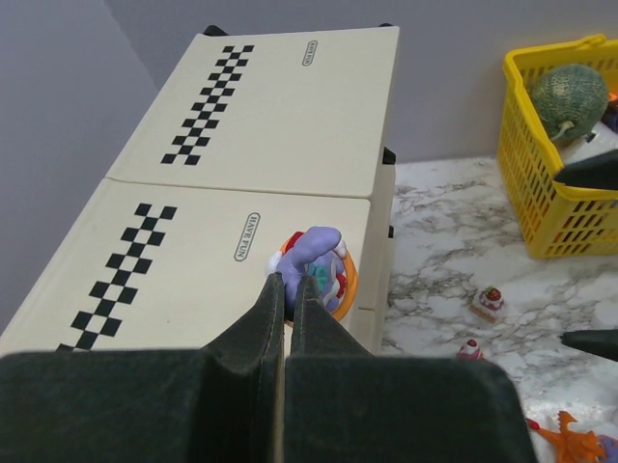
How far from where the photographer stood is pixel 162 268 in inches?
11.12

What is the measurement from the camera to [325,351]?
77mm

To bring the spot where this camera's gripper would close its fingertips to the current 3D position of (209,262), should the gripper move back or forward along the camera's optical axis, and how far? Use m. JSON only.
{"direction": "forward", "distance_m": 0.129}

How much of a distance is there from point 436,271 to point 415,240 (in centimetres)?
7.7

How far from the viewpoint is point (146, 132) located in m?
0.369

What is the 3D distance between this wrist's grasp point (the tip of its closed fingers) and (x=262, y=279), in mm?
117

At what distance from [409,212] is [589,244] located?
313 millimetres

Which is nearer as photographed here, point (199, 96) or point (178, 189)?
point (178, 189)

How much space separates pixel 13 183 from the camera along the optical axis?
40.6 cm

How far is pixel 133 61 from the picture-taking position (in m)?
0.642

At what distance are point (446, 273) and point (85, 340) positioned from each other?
600mm

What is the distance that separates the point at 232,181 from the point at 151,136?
11.3 centimetres

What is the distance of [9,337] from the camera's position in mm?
266

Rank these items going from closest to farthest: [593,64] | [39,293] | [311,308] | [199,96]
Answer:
1. [311,308]
2. [39,293]
3. [199,96]
4. [593,64]

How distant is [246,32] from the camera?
62.7 centimetres

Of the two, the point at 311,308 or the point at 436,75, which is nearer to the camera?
the point at 311,308

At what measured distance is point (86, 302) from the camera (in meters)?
0.275

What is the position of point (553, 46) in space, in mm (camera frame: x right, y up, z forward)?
(410, 321, 633)

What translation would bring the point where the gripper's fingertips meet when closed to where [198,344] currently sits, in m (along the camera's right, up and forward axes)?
(-0.067, -0.052, 0.095)

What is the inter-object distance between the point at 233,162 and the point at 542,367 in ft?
1.872

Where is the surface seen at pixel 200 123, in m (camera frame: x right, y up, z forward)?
(-0.109, 0.110, 0.368)

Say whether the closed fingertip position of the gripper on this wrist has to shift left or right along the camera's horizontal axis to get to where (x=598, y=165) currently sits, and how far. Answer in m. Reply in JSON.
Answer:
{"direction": "right", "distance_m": 0.160}

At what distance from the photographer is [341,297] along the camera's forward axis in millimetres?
184

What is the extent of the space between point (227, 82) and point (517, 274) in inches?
23.02

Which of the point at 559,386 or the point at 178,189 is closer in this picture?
the point at 178,189

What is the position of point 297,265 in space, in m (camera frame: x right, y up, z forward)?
(-0.005, -0.012, 0.149)

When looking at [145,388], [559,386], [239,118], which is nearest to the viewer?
[145,388]
